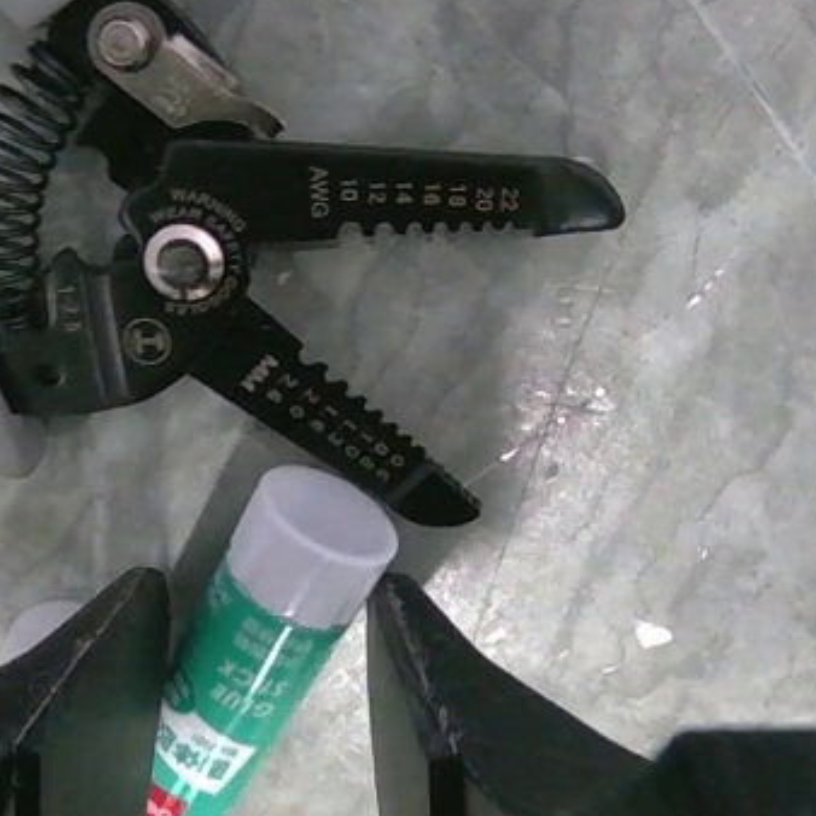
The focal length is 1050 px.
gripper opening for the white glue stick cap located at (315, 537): 1.9 centimetres
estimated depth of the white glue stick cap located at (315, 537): 13.1 centimetres
